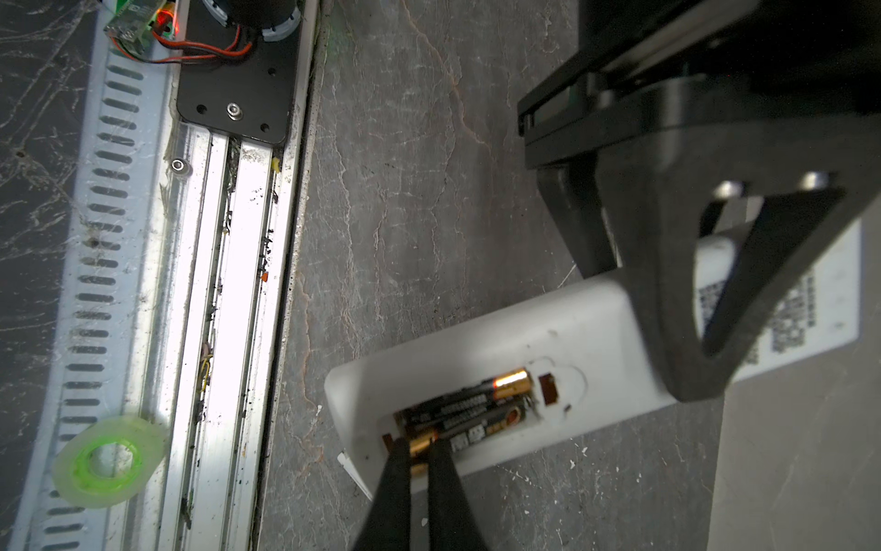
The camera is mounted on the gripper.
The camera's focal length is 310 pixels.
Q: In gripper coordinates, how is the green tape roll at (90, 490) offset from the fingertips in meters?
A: 0.207 meters left / 0.113 meters down / 0.057 meters forward
